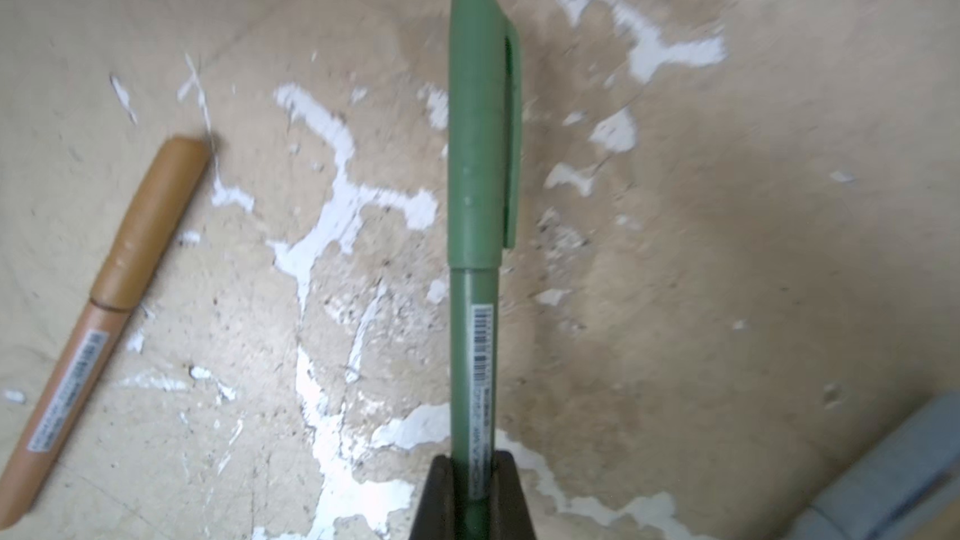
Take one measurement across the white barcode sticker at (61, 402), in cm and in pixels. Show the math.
Real size ≈ 4.3 cm
Opposite edges: (36, 452), (100, 330)
Size in pixels = √((100 − 36)² + (452 − 330)²) = 138 px
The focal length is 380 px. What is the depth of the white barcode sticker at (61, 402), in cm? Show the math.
Distance = focal length × real size / size in pixels = 380 × 4.3 / 138 = 11.8 cm
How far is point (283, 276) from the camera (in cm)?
13.5
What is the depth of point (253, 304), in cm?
13.4
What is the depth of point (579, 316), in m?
0.132
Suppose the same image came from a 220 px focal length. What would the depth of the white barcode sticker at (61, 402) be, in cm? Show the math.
Distance = focal length × real size / size in pixels = 220 × 4.3 / 138 = 6.9 cm
